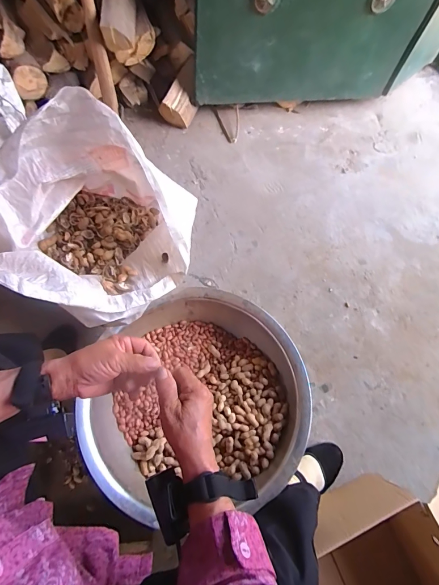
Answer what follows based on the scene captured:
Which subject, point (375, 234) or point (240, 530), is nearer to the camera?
point (240, 530)

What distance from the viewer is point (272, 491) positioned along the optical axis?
0.567 meters

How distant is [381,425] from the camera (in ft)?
2.342

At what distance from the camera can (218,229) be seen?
93.7 centimetres

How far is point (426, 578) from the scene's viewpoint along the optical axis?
0.541 m

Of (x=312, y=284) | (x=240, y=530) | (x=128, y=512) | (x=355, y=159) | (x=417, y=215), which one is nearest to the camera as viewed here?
(x=240, y=530)

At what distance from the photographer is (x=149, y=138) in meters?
1.043

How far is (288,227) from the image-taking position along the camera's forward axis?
94.1cm

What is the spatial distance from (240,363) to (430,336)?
1.601ft

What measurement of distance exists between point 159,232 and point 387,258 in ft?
2.090

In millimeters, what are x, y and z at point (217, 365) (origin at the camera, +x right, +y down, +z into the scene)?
(-5, 166, 745)

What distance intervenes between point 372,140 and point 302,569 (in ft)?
3.818

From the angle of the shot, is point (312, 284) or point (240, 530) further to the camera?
point (312, 284)

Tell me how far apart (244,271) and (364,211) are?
42.0 cm

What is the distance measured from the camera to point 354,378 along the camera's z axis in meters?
0.759

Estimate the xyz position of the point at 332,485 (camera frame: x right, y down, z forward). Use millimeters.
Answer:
(230, 392, 662)

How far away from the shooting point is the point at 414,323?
826 mm

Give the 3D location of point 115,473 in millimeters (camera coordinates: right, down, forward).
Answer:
(-181, 315, 568)

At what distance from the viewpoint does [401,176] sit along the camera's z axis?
3.398 feet

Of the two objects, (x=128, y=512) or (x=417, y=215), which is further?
(x=417, y=215)

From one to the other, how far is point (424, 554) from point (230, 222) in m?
0.820

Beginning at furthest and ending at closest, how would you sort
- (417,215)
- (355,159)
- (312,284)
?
1. (355,159)
2. (417,215)
3. (312,284)

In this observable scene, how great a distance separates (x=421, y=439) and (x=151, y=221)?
74.9 centimetres
